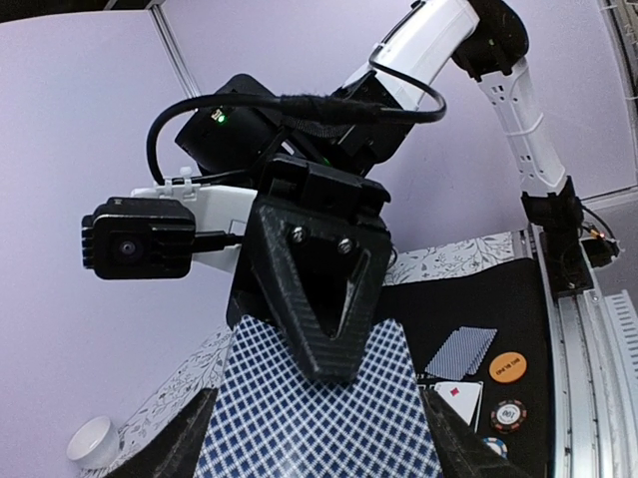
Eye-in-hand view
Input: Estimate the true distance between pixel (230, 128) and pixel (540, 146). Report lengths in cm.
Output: Just about 39 cm.
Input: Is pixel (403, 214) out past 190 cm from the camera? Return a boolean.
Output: false
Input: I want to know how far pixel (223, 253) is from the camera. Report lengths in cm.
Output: It's roughly 17 cm from the lens.
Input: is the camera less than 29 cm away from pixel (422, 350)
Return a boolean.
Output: false
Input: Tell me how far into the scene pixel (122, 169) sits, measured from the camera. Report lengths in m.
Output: Pixel (122, 169) sits about 0.70 m away.
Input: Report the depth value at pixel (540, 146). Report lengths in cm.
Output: 37 cm from the camera.
